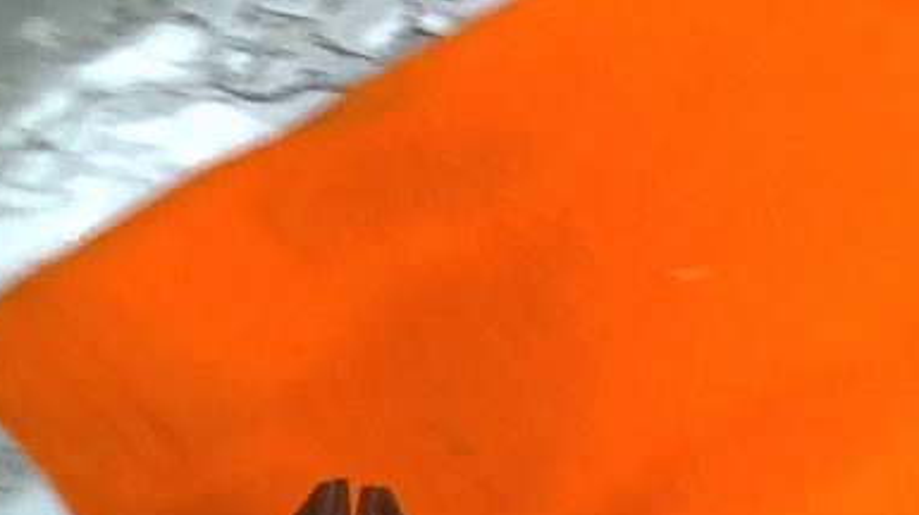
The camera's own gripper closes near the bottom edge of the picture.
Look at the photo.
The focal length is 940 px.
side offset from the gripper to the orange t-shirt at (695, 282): right: 7 cm
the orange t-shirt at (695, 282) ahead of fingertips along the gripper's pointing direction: 6 cm
